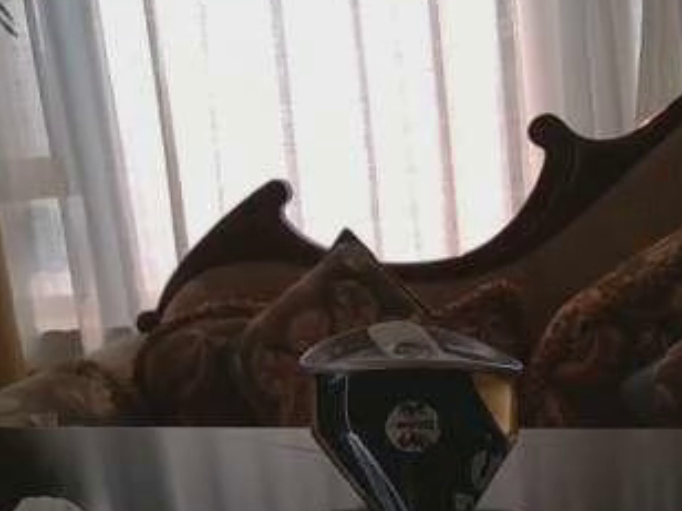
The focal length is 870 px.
In terms of distance to the camera, between point <448, 63> and point <255, 450> the larger belongs to point <448, 63>.
In the depth comparison of point <244, 113> and point <266, 189>, the closer one is point <266, 189>.
The depth of point <658, 224> is 1.50 m.
Of point <674, 319> and point <406, 71>, the camera is closer to point <674, 319>.
Measured in 3D, the distance from point <674, 319> to point <244, 113> is 1.46 m.
The distance separating point <658, 224> and point <266, 189> is roughly 0.78 m.
